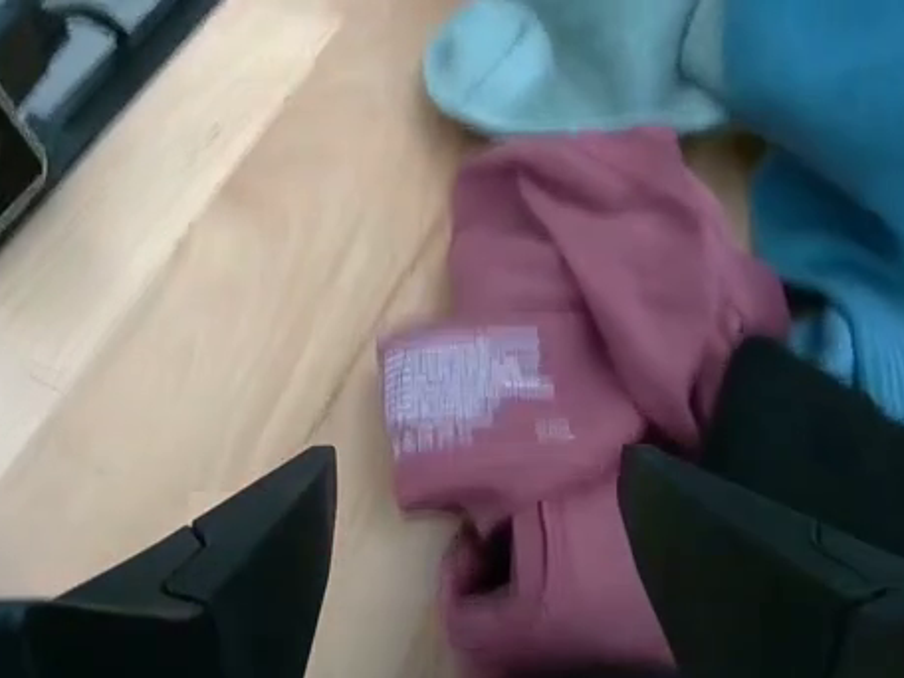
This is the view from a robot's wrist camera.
How much do I need to move up or down, in my own frame, to center the gripper on the teal cloth at (887, 219)? Use cm. -> 2.9 centimeters up
Give the depth of the maroon cloth at (571, 377) relative to the camera. Use cm. -> 16.2 centimeters
depth of the teal cloth at (887, 219)
Use cm. -> 18.7 centimeters
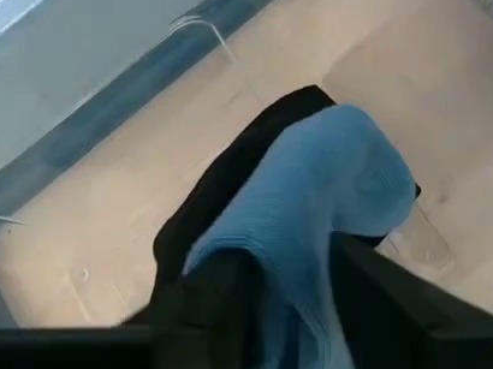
How much do I need to move up or down, in my own frame, to center the gripper on the teal-blue cloth at (324, 191)? Use cm. -> 1.6 centimeters up
Give the depth of the teal-blue cloth at (324, 191) relative to the camera. Use cm. -> 10.5 centimeters
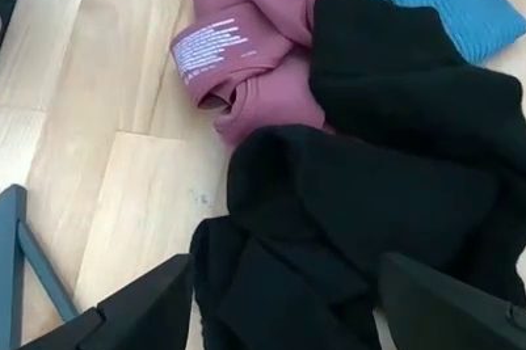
How much do I need to move up or down, in my own frame, to center the gripper on the maroon-pink cloth at (248, 39)? Use cm. -> 5.5 centimeters up
Give the depth of the maroon-pink cloth at (248, 39) relative to the camera. Use cm. -> 24.0 centimeters
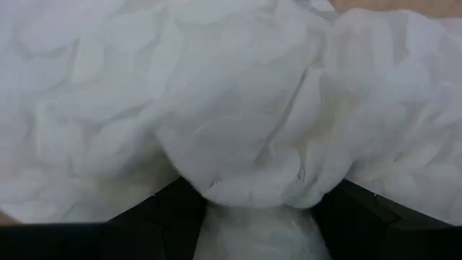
How much do I need to move up or down, in my own frame, to center the gripper on the white cloth at (252, 224)? Use cm. -> 0.5 centimeters down
Give the depth of the white cloth at (252, 224) relative to the camera. Use cm. -> 8.4 centimeters
